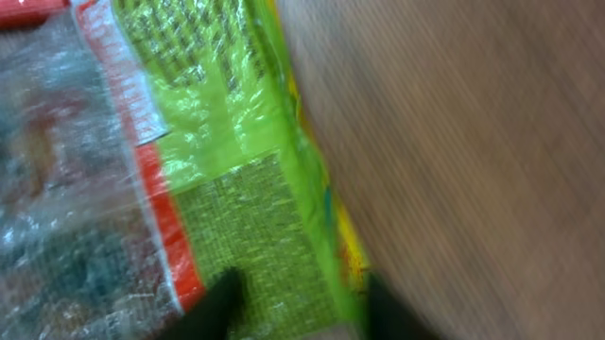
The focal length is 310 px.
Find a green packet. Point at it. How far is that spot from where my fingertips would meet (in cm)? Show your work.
Where the fingertips would meet: at (299, 281), depth ~ 9.5 cm
Green packet: at (192, 55), depth ~ 9.6 cm
Forward = object depth - fingertip depth = 9.6 - 9.5 = 0.1 cm
Right of the fingertips ~ -3.4 cm
Down from the fingertips ~ -7.1 cm
Straight-line distance = sqrt(forward**2 + right**2 + down**2) = sqrt(0.1**2 + (-3.4)**2 + (-7.1)**2) = 7.9 cm
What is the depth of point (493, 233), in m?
0.11
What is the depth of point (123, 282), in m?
0.10
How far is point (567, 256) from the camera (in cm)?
11.0
